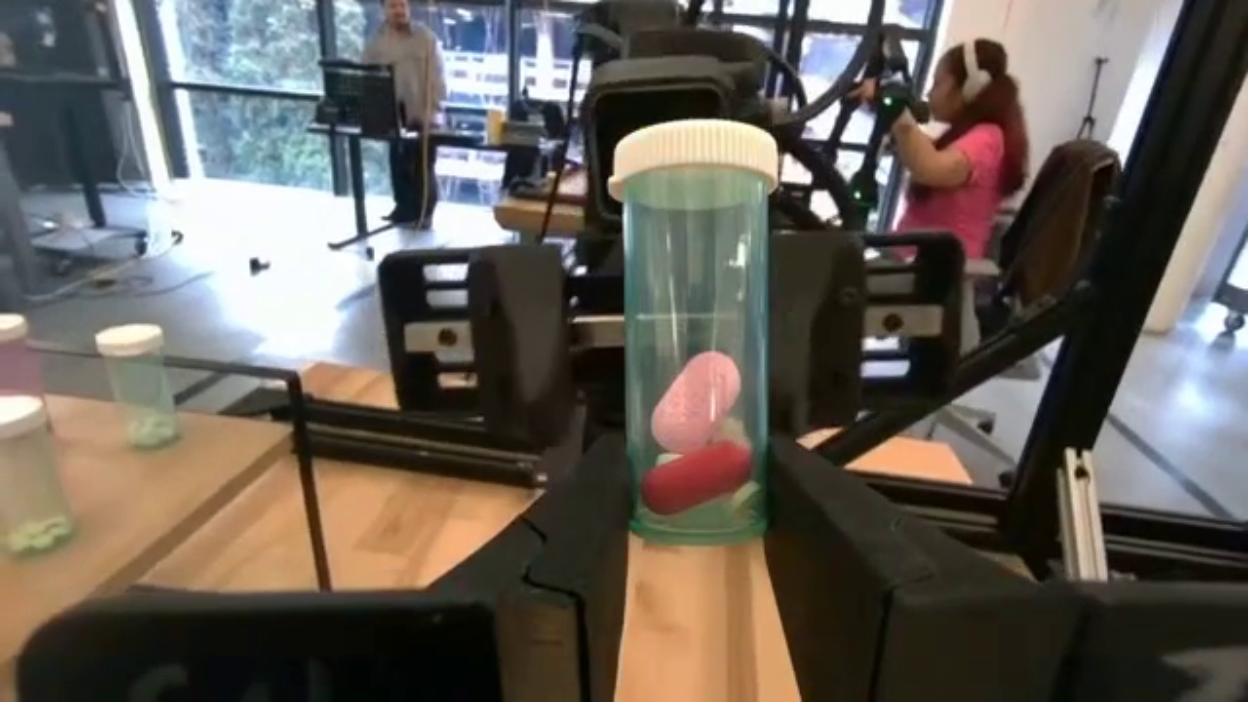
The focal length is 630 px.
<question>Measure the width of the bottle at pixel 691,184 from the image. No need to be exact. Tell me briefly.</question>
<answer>The width of the bottle at pixel 691,184 is 2 centimetres.</answer>
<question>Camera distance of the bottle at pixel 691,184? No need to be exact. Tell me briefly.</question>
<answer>Seen from the camera, the bottle at pixel 691,184 lies at a depth of 10 centimetres.</answer>
